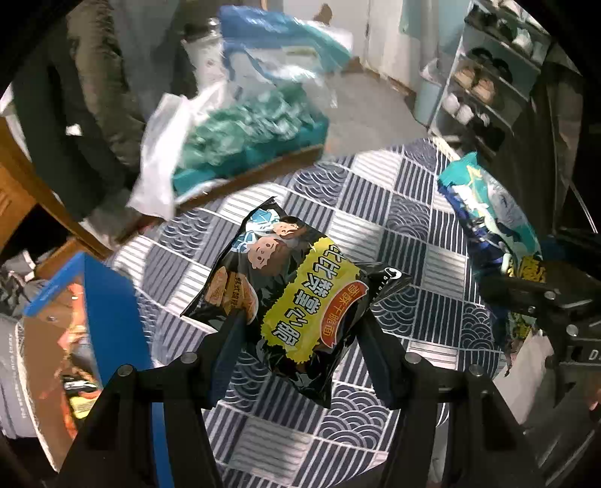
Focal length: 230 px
(1) From the camera, how far is the patterned tablecloth located at <413, 225>, in inches? Return JSON.
Solution: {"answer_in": 12.5}
(2) How far is the open blue box located at <109, 300> to the black snack bag located at <293, 285>, in inches? Return JSON.
Solution: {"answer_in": 9.3}
(3) Is the point at <129, 163> more remote from the camera than the open blue box located at <109, 300>? Return JSON.
Solution: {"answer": true}
(4) How far from the point at <129, 163> is the patterned tablecloth located at <413, 225>, in inches? Return JSON.
Solution: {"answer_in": 21.3}
